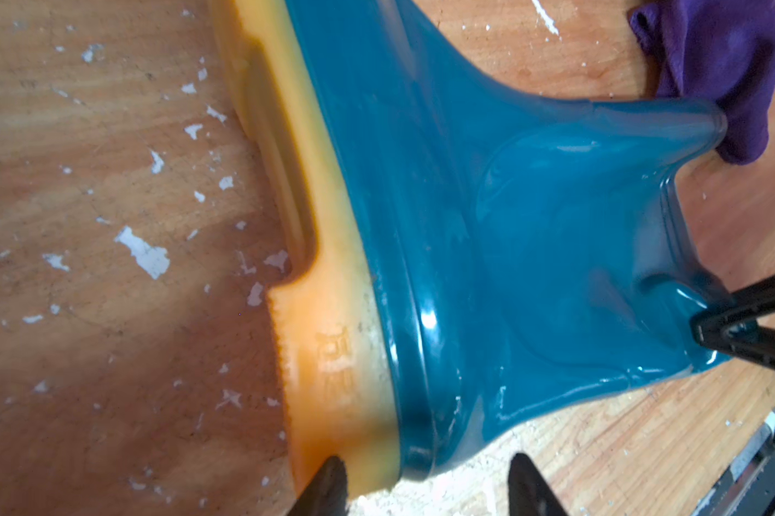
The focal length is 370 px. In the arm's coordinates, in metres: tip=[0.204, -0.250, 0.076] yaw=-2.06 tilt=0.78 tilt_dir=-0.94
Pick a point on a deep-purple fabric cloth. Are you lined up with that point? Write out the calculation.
Deep-purple fabric cloth: pixel (710, 31)
Where the gripper would land, going straight down: (402, 461)
Offset right in the image: about 0.218 m
Offset up in the image: about 0.224 m
Image right, in the arm's axes = (cos(yaw), sin(yaw)) = (cos(-2.06), sin(-2.06)) = (-0.470, -0.883)
Image up, in the arm's axes = (-sin(yaw), cos(yaw)) = (0.883, -0.470)
Move = offset right * image right + offset up * image up = 0.218 * (-0.470, -0.883) + 0.224 * (0.883, -0.470) = (0.095, -0.298) m
Target = tip + move = (0.204, -0.250) + (0.095, -0.298) = (0.299, -0.548) m
Length of the move = sqrt(0.095^2 + (-0.298)^2) = 0.313 m
Lined up (within 0.02 m)? 0.313 >= 0.02, so no
